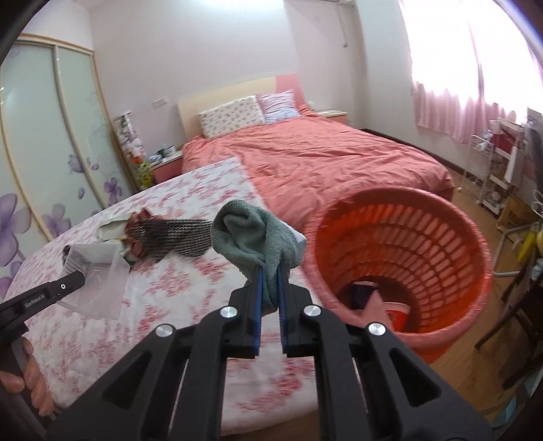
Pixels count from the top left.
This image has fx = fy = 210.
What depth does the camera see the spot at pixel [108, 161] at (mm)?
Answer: Roughly 1702 mm.
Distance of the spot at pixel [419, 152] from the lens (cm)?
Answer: It's roughly 97.5 cm from the lens.
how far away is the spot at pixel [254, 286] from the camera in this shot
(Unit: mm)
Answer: Estimated at 94 mm.
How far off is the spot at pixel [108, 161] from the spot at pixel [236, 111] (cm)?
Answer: My estimate is 154.3 cm.
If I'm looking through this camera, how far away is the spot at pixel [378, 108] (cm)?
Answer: About 240.8 cm from the camera.
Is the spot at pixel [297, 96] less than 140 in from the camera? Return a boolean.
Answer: true
